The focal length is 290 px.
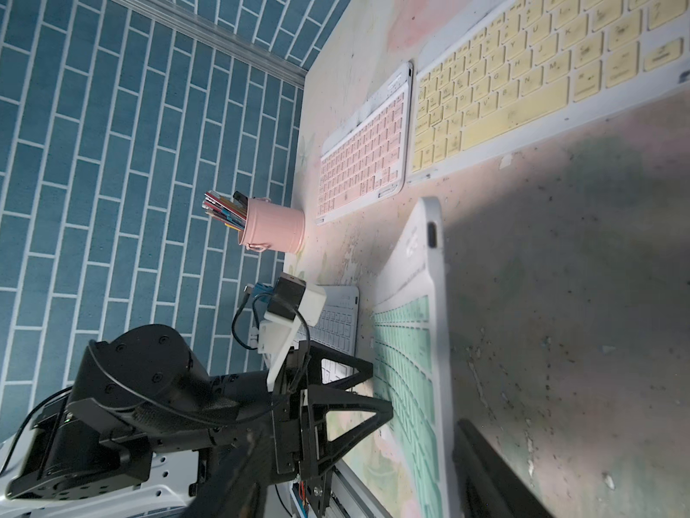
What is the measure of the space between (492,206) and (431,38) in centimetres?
20.8

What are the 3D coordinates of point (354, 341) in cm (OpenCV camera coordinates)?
(1.3, 9.8, 36.9)

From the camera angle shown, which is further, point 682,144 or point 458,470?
point 682,144

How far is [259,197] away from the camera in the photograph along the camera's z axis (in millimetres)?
736

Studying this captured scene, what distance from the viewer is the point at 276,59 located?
751 millimetres

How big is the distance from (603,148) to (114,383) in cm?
33.1

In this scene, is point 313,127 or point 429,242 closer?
point 429,242

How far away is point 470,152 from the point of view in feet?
0.81

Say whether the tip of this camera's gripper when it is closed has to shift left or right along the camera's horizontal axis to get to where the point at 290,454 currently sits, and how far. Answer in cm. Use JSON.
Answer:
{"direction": "left", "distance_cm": 4.6}

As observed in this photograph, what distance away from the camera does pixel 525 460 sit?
0.18 m

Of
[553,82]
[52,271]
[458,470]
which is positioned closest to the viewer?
[458,470]

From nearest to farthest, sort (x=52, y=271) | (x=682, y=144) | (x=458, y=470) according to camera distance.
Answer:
1. (x=458, y=470)
2. (x=682, y=144)
3. (x=52, y=271)

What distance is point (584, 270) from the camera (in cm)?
16.5

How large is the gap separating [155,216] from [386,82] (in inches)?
21.02

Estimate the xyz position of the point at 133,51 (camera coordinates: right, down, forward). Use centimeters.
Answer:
(-43.9, -40.2, 63.0)

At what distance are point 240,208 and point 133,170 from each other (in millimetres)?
248

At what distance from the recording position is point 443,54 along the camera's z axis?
29.5 cm

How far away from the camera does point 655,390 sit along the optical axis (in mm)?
132

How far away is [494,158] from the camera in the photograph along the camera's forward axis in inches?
8.92

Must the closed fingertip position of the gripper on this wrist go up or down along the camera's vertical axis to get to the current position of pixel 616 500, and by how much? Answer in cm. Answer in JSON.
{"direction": "down", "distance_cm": 5.9}

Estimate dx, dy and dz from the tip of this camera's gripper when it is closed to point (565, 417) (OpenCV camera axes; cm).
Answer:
(12.4, 3.2, 6.8)

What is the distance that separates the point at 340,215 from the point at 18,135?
0.60 m

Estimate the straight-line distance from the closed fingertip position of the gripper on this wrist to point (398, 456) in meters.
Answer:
0.22

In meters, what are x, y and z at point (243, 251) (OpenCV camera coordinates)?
(-0.243, -0.014, 0.710)

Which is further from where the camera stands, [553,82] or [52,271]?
[52,271]

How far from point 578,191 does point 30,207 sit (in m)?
0.80

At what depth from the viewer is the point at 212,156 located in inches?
27.19
